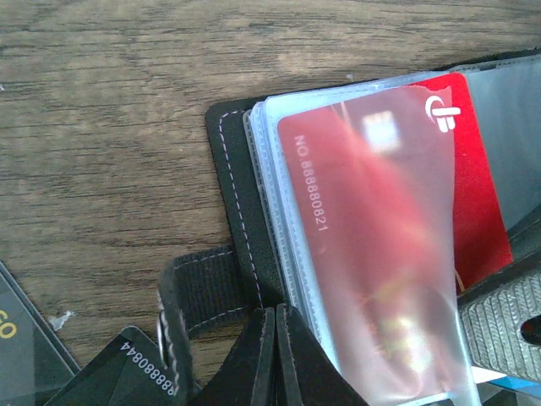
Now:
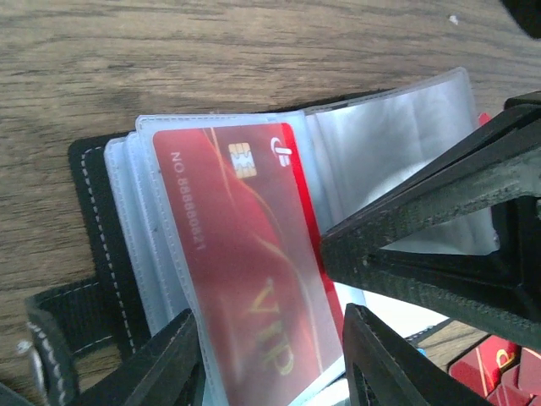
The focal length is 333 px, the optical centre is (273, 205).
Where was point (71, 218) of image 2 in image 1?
[209, 178]
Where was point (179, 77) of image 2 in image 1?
[317, 37]
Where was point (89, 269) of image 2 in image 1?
[224, 231]
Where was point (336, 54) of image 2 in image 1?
[485, 13]
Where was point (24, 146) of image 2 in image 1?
[170, 104]
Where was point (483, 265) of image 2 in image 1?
out of view
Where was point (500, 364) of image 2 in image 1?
out of view
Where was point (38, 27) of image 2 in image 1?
out of view
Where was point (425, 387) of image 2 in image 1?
on the gripper
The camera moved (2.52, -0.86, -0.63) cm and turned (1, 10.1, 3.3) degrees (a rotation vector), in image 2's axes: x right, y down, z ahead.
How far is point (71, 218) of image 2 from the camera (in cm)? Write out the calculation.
Match in image 1: (209, 178)
Lens distortion: small
With the camera's turn undone = (209, 178) rotated by (-1, -10.1, -3.3) degrees = (144, 188)
Parallax in x = 144 - 71 = 73 px
Pixels from centre = 144 - 273 = -129 px
Depth = (focal length * move right - pixels from centre * move ahead) / parallax = (333 * 2.52 - (-129) * (-0.63)) / 73 = (839.16 - 81.27) / 73 = 757.89 / 73 = 10.4 cm
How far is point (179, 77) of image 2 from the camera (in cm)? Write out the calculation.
Match in image 1: (317, 37)
Lens distortion: small
With the camera's turn undone = (317, 37) rotated by (-1, -10.1, -3.3) degrees = (249, 45)
Parallax in x = 249 - 179 = 70 px
Pixels from centre = 249 - 273 = -24 px
Depth = (focal length * move right - pixels from centre * move ahead) / parallax = (333 * 2.52 - (-24) * (-0.63)) / 70 = (839.16 - 15.12) / 70 = 824.04 / 70 = 11.8 cm
